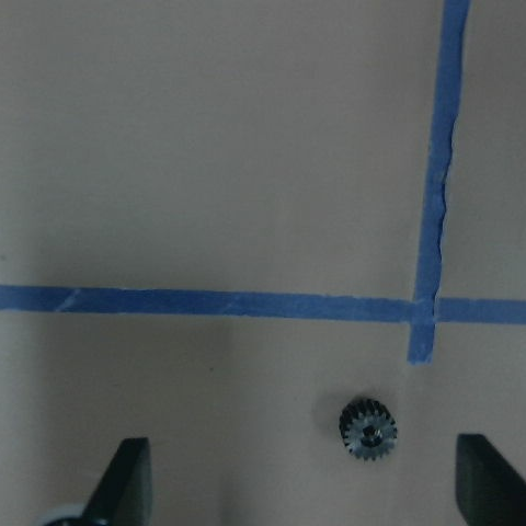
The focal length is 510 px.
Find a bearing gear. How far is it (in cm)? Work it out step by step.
Pixel: (368, 426)
Endpoints: (355, 400), (379, 456)
Apparent size = √((379 - 355)² + (456 - 400)²) = 61 px
Physical size ≈ 2.4 cm
Distance = focal length · physical size / apparent size = 510 · 2.4 / 61 = 20.1 cm
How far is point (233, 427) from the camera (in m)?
0.207
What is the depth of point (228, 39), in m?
0.184
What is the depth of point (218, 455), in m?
0.208
